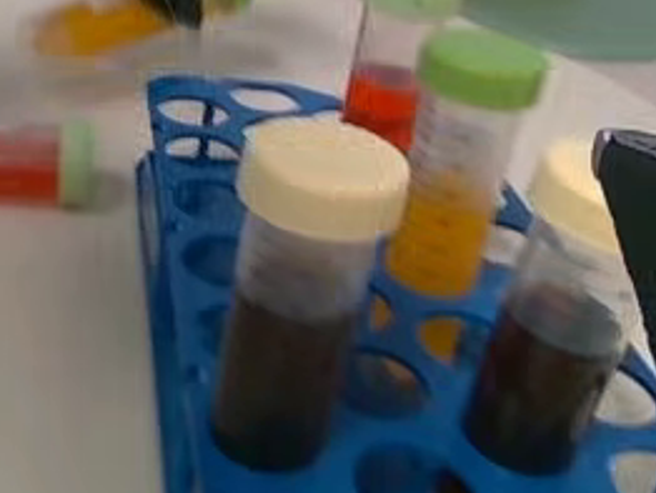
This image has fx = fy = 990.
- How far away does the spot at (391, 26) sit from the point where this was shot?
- 33.1 cm.
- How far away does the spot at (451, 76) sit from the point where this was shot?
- 26.8 cm.
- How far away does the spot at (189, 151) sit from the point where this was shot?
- 41.7 cm.
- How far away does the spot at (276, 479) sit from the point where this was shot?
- 22.9 cm.
